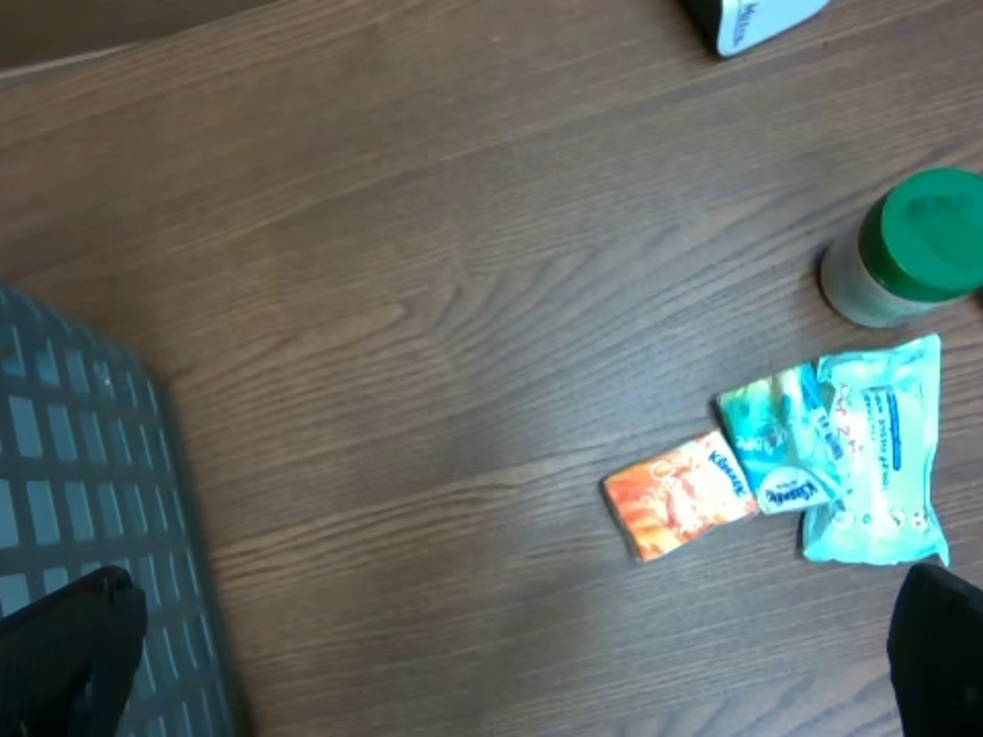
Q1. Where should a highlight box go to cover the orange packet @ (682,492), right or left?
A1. right

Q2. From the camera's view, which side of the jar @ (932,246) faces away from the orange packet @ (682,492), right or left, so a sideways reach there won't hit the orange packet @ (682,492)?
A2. right

